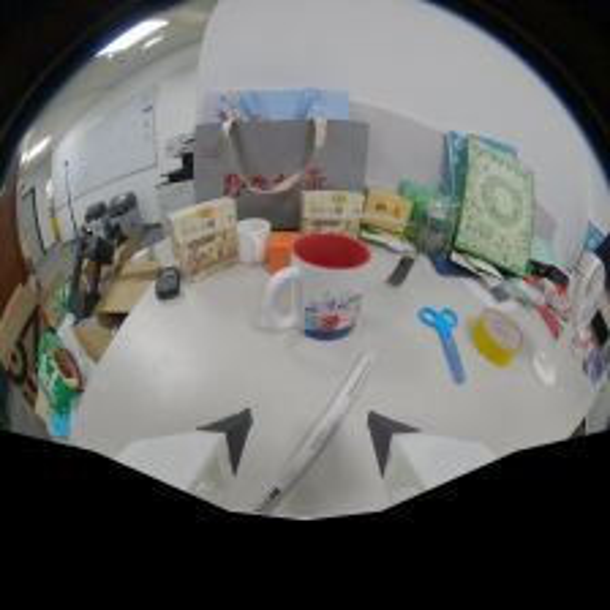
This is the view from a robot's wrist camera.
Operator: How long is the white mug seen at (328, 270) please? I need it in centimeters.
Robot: Estimated 11.9 centimeters.
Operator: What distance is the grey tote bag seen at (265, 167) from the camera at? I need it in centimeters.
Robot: 34.2 centimeters, roughly.
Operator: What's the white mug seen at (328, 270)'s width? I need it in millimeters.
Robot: 84 millimeters wide.
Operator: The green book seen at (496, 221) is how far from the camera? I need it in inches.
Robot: It's about 13.9 inches away.
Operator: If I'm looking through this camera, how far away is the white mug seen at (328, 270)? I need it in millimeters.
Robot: Maybe 207 millimeters.
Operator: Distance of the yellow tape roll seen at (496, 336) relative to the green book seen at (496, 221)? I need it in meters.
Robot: About 0.300 meters.
